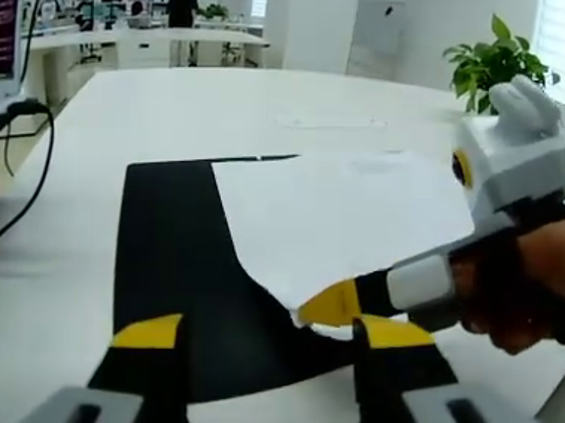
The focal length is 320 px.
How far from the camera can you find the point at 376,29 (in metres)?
3.036

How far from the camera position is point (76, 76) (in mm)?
3284

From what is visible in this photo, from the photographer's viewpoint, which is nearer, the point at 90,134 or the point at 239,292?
the point at 239,292

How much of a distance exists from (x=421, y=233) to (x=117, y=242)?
317mm

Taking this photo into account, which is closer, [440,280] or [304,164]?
[440,280]

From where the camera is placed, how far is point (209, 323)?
217 mm

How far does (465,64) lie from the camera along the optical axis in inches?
31.42

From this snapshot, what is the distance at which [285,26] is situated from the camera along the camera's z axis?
8.233 ft

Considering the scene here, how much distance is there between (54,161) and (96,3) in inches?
223.99

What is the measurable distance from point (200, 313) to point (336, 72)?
319.1 centimetres

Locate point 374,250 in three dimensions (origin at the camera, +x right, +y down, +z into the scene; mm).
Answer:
(91, 40, 299)

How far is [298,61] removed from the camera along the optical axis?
2715 millimetres

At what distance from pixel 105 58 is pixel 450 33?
526.4cm

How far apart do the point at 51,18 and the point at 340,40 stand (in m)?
4.750

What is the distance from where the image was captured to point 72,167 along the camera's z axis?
35.5 cm

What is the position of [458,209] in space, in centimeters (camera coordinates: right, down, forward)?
(23.9, 0.3, 38.0)

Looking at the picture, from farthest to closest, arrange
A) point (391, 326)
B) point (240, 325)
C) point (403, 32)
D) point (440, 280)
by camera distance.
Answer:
point (403, 32) → point (240, 325) → point (440, 280) → point (391, 326)

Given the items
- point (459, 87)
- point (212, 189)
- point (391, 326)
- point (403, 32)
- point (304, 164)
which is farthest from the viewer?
point (403, 32)

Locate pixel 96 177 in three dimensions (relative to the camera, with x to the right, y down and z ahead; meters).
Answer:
(-0.235, -0.037, 0.345)

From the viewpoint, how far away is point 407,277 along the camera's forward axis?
140 millimetres

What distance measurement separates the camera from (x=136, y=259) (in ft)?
0.834

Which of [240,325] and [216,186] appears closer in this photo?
[240,325]
